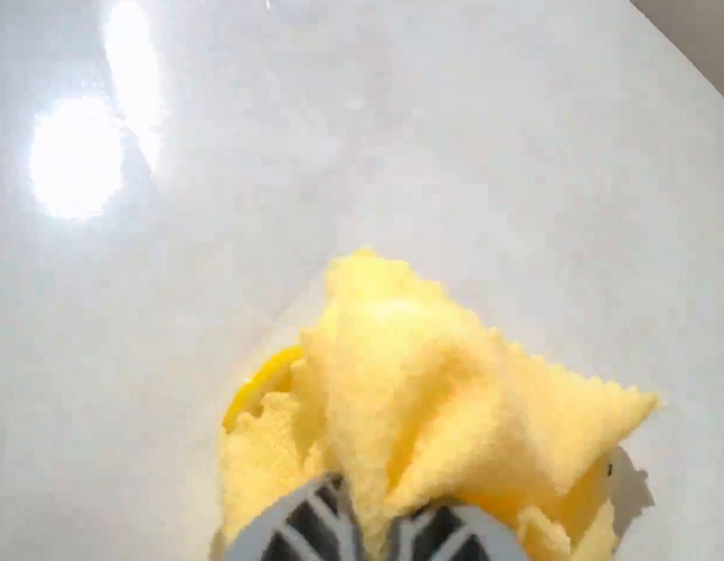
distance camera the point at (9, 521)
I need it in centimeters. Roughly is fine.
11 cm
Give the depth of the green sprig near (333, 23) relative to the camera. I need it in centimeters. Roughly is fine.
I'd need a view that shows the green sprig, and this one doesn't.
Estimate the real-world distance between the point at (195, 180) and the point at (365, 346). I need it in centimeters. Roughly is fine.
12 cm
